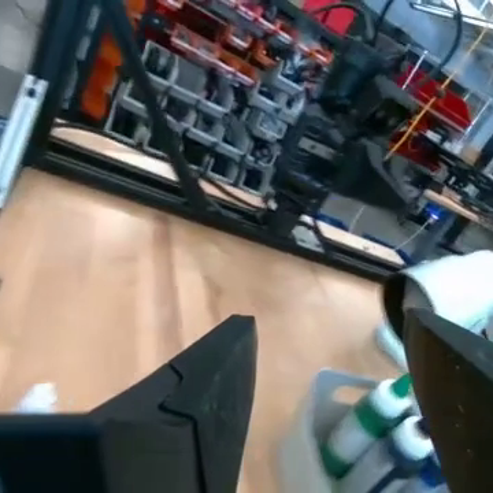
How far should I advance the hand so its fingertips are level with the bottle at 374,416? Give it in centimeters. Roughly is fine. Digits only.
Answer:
18
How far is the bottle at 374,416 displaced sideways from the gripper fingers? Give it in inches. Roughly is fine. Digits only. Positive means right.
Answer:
+2
